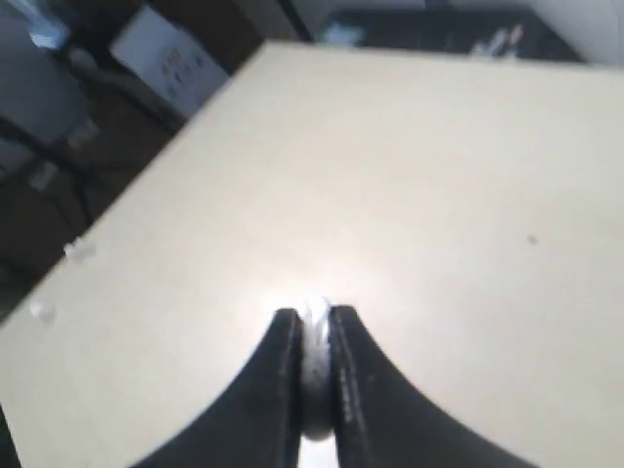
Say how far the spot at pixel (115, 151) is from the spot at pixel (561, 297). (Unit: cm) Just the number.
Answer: 168.0
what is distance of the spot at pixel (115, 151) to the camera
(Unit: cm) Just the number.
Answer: 175.3
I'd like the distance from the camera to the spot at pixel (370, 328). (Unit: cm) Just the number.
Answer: 42.7
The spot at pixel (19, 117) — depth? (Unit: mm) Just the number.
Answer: 1573
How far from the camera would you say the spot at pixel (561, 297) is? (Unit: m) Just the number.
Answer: 0.359
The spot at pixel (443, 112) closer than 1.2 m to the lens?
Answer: yes
